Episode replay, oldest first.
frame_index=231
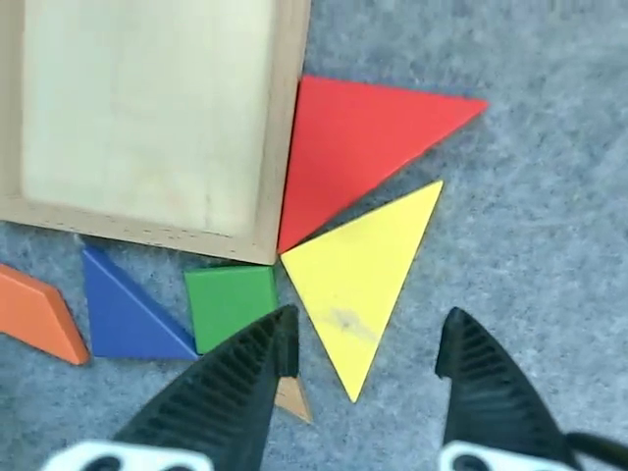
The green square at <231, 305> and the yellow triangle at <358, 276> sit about 5.3 cm from each other.
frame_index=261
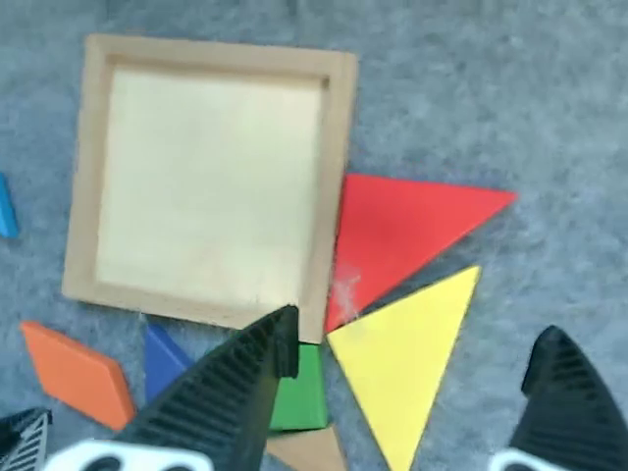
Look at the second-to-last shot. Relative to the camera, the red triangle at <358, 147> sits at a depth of 16.4 cm.
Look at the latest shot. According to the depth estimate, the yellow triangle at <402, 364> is 18.0 cm from the camera.
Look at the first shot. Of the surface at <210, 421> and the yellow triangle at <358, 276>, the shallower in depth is the surface at <210, 421>.
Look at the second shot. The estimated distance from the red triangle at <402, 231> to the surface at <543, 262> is 5.7 cm.
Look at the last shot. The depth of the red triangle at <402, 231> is 17.9 cm.
